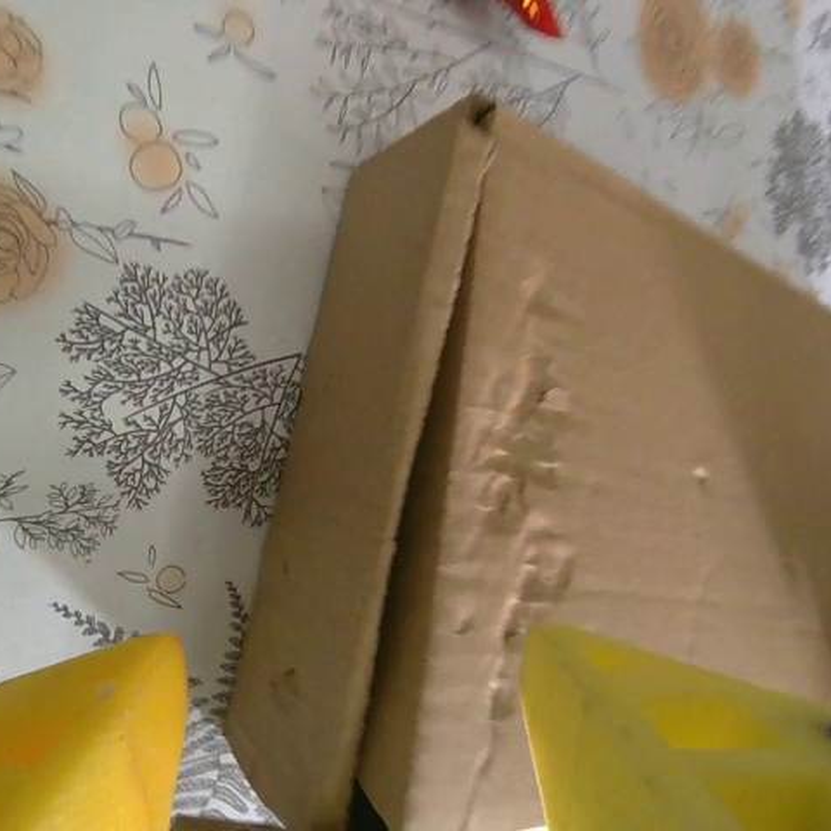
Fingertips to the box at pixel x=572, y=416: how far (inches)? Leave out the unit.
3.5
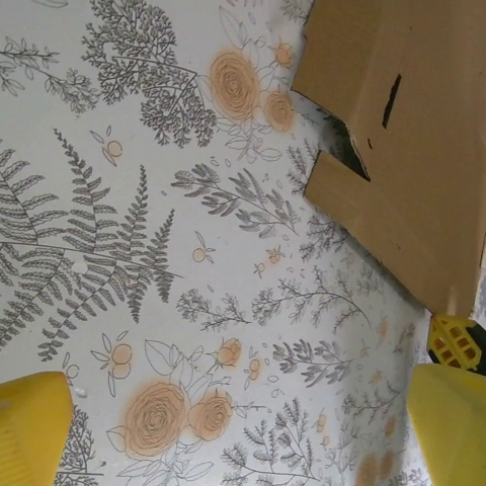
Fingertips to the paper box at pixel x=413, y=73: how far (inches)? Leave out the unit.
14.4
